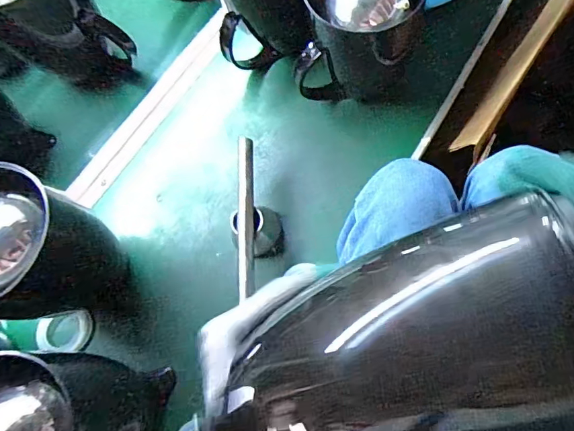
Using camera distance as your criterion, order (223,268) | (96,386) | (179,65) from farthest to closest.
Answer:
(179,65) > (223,268) > (96,386)

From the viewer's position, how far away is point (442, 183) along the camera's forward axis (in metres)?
0.425

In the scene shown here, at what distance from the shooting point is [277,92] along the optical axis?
2.033ft

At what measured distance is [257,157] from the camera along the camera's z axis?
594mm

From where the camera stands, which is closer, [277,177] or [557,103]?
[277,177]

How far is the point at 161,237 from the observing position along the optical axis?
1.910 ft

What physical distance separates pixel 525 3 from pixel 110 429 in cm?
109.6

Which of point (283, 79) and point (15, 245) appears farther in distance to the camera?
point (283, 79)

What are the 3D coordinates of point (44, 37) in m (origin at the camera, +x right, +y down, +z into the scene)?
(-0.305, -0.231, 0.595)

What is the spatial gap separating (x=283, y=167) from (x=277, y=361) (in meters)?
0.349

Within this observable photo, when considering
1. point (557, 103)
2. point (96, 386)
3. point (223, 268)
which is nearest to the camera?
point (96, 386)

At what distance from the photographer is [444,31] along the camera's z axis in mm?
617

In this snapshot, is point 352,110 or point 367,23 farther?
point 352,110

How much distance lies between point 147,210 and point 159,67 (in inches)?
9.45

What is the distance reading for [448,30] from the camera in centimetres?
61.7

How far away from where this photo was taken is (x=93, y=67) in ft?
2.117

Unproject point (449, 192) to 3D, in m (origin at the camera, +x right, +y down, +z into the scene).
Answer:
(0.162, -0.024, 0.420)

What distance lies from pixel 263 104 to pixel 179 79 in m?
0.141

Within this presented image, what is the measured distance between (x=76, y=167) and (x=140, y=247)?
0.210 meters

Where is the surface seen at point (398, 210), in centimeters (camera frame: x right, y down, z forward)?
(10.7, -0.6, 40.9)

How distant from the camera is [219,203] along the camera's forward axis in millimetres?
588

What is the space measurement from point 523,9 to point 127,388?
3.440 ft

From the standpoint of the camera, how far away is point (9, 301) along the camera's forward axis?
44.9 cm
